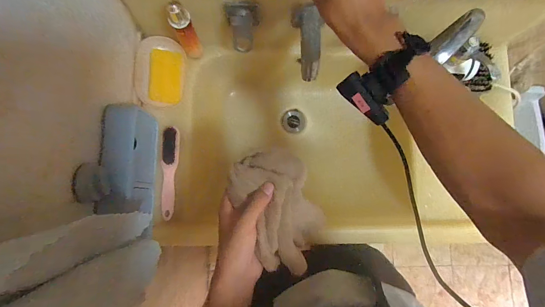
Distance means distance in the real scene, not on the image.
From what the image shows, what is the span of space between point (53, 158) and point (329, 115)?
607mm

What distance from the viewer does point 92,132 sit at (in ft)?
1.416

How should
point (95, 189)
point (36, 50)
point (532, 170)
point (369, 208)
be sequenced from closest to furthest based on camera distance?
1. point (532, 170)
2. point (36, 50)
3. point (95, 189)
4. point (369, 208)

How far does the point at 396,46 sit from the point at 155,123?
1.358ft

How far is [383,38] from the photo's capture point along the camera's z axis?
30.9cm

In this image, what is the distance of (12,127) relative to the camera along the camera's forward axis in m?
0.300

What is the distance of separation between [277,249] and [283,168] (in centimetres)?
10.4

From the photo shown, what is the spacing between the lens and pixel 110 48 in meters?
0.478

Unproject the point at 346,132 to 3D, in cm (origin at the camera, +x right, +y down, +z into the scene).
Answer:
(19.8, -5.7, 78.9)

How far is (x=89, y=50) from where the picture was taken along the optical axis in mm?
425

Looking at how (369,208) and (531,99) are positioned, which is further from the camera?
(531,99)

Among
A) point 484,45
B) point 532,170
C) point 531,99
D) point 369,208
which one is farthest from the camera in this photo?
point 531,99

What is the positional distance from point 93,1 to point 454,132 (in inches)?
19.79

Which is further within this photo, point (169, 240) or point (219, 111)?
point (219, 111)

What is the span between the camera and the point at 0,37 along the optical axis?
0.282 meters

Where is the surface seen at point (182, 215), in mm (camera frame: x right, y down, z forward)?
(-190, 130, 621)

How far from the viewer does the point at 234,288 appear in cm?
35.3

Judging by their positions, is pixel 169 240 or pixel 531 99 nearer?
pixel 169 240

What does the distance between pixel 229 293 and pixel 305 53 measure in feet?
1.336

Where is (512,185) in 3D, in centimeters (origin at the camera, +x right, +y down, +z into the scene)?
(20.1, 2.6, 24.8)

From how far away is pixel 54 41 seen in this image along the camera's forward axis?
357 mm

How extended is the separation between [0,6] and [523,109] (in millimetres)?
1475

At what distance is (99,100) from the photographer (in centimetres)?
44.9
